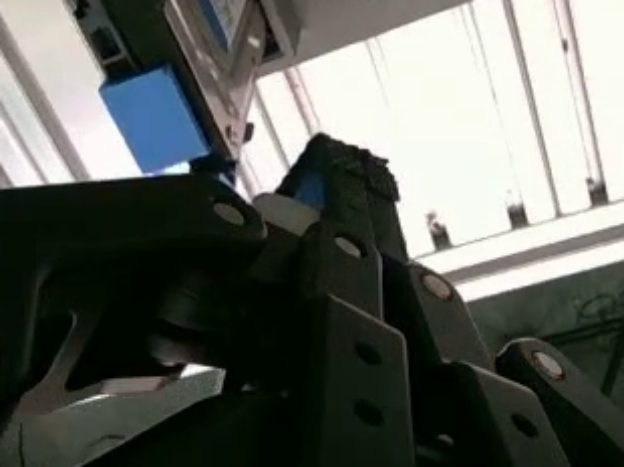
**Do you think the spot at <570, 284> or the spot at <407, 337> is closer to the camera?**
the spot at <407, 337>

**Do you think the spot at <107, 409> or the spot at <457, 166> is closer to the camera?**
the spot at <107, 409>

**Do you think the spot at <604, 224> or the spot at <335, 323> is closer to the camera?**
the spot at <335, 323>

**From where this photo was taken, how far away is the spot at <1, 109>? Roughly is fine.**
about 38 cm

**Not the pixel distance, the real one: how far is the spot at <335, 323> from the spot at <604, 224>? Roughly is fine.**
about 34 cm

